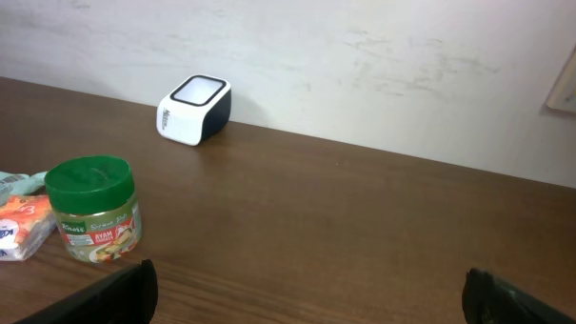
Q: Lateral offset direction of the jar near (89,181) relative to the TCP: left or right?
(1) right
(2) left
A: (2) left
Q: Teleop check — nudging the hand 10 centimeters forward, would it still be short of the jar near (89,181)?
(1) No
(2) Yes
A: (2) Yes
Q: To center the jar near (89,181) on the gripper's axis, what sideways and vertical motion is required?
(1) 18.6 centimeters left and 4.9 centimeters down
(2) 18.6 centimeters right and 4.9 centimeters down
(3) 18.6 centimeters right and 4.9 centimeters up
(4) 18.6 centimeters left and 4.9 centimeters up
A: (1) 18.6 centimeters left and 4.9 centimeters down
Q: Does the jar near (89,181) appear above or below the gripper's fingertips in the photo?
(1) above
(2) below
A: (1) above
